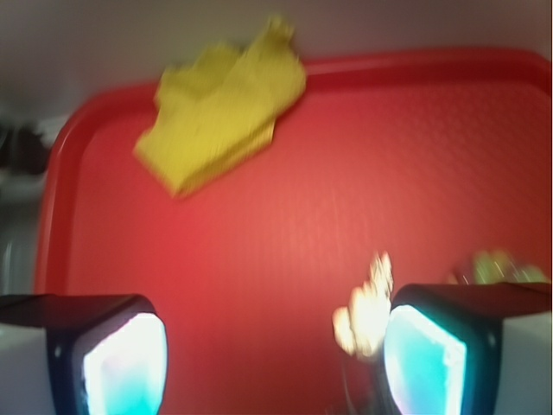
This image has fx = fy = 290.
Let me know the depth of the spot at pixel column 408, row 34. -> 7.0 inches
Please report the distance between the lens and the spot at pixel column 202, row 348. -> 7.1 inches
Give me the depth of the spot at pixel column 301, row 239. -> 7.3 inches
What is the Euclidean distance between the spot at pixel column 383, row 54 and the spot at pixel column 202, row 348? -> 9.2 inches
